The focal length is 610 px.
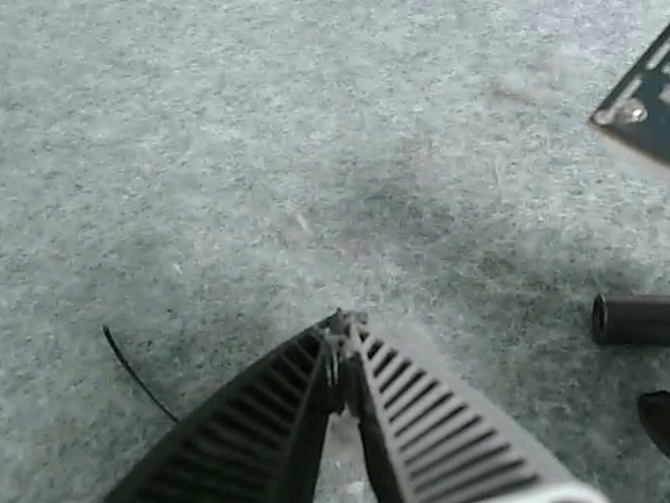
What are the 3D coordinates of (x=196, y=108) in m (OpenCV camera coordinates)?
(-0.072, -0.074, 0.323)

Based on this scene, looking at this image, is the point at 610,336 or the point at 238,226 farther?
the point at 238,226

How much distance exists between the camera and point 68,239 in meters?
0.28

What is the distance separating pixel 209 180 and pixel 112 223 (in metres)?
0.05

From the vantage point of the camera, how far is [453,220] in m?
0.26

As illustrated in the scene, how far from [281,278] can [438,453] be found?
0.16 meters

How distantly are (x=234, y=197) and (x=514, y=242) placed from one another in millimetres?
125

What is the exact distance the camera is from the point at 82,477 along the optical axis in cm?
21.1

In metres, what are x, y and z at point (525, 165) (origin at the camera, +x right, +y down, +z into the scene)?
(0.086, -0.039, 0.272)

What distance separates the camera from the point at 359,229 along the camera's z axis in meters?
0.26

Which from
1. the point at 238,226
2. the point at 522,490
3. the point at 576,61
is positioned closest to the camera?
the point at 522,490

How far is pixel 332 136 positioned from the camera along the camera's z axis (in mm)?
299

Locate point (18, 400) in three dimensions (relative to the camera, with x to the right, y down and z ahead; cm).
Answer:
(-11.4, 5.4, 23.2)

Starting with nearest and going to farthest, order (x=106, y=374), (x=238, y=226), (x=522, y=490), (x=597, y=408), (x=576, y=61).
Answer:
(x=522, y=490)
(x=597, y=408)
(x=106, y=374)
(x=238, y=226)
(x=576, y=61)

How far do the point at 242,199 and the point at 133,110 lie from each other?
0.306 ft

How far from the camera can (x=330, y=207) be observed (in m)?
0.27

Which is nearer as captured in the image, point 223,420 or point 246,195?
point 223,420

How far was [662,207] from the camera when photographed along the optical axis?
0.816ft

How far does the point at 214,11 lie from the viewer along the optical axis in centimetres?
37.8

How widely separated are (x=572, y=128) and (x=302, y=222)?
135mm

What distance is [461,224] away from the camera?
0.839ft

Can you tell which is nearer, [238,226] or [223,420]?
[223,420]

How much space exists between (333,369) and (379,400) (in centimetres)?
1.9
